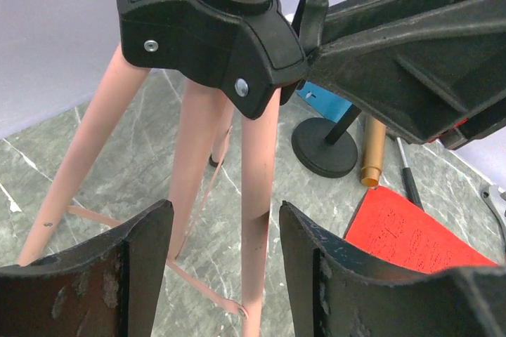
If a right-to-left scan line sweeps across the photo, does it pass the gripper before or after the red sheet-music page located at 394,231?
After.
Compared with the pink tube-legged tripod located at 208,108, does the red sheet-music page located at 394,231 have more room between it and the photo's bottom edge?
No.
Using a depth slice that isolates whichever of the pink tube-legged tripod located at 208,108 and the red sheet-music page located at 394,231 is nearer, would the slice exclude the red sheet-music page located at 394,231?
Yes.
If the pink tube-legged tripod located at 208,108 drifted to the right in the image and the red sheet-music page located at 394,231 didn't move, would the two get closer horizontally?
Yes.
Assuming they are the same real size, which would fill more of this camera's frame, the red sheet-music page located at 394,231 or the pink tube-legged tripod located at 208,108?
The pink tube-legged tripod.
